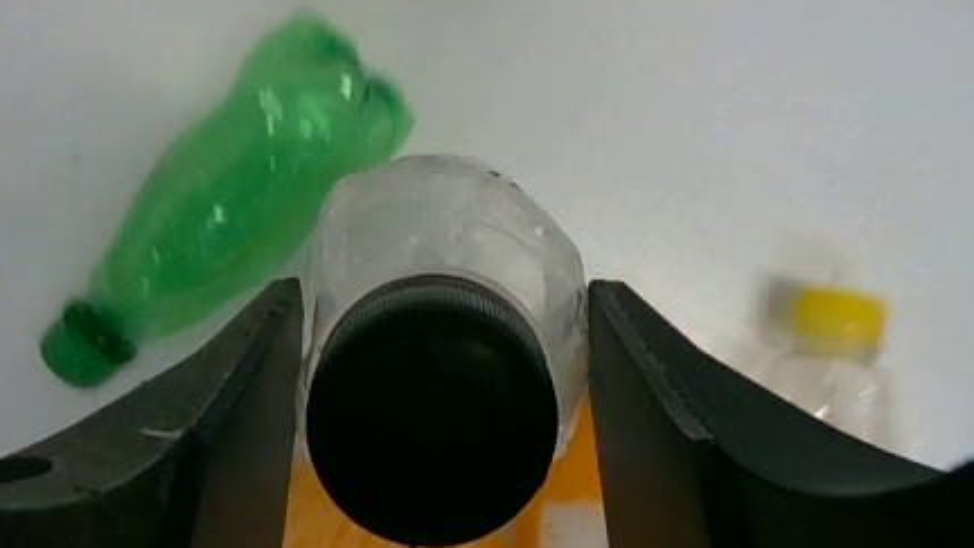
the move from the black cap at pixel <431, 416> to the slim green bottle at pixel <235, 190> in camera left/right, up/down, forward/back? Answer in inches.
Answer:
2.7 left; 0.8 up; 7.3 forward
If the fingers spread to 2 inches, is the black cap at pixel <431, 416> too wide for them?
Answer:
No
